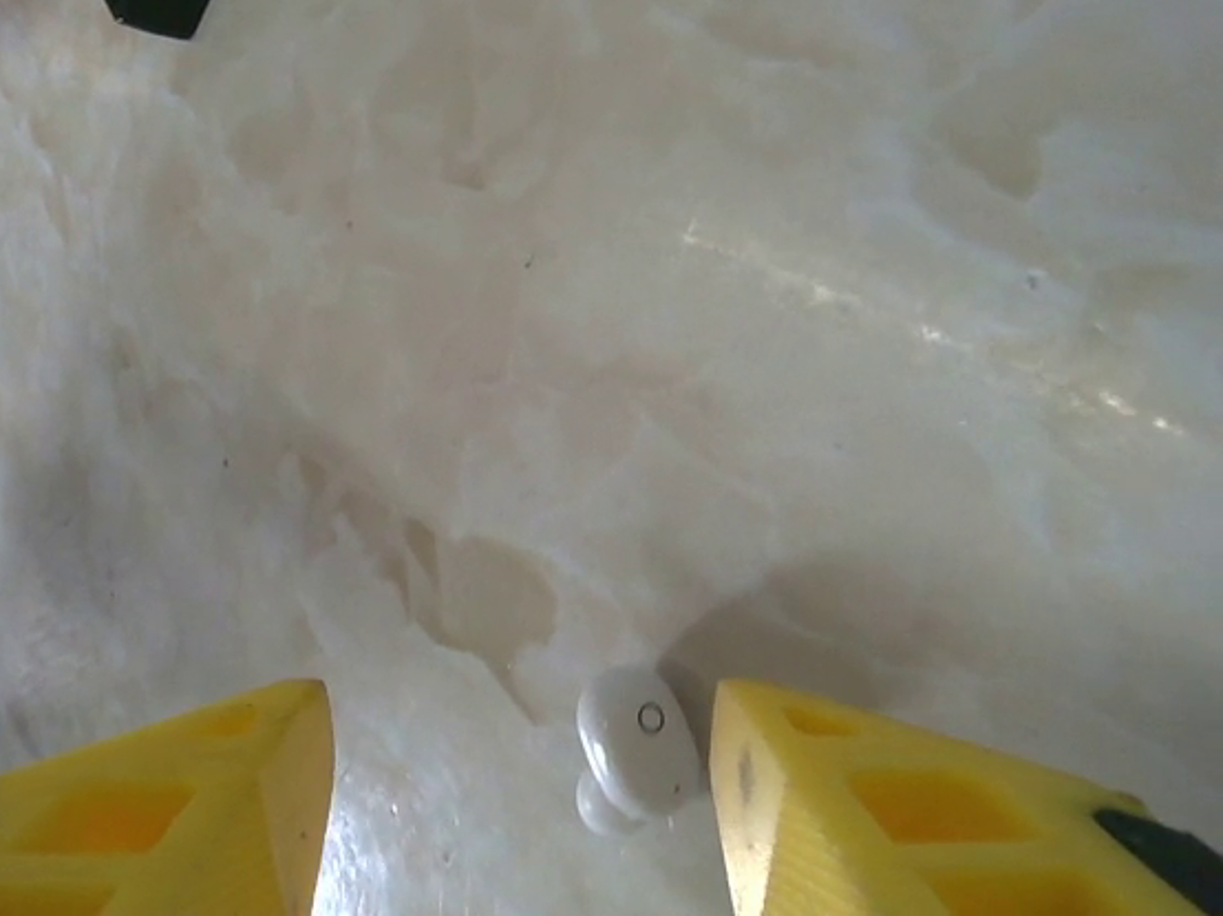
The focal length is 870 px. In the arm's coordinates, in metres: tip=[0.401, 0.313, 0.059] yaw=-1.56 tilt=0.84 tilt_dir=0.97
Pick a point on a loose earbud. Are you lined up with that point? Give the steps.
Loose earbud: pixel (639, 747)
Where the gripper would land if it went straight down: (727, 635)
Offset right in the picture ≈ -0.007 m
Offset up in the picture ≈ -0.014 m
Picture right, in the arm's axes = (cos(yaw), sin(yaw)) = (cos(-1.56), sin(-1.56)) = (0.011, -1.000)
Picture up, in the arm's axes = (-sin(yaw), cos(yaw)) = (1.000, 0.011)
Move = offset right × picture right + offset up × picture up = -0.007 × (0.011, -1.000) + (-0.014) × (1.000, 0.011) = (-0.014, 0.007) m
Goal = tip + move = (0.401, 0.313) + (-0.014, 0.007) = (0.387, 0.320) m
Distance to move = √((-0.014)² + 0.007²) = 0.016 m
Lined up (within 0.02 m)? 0.016 < 0.02, so yes
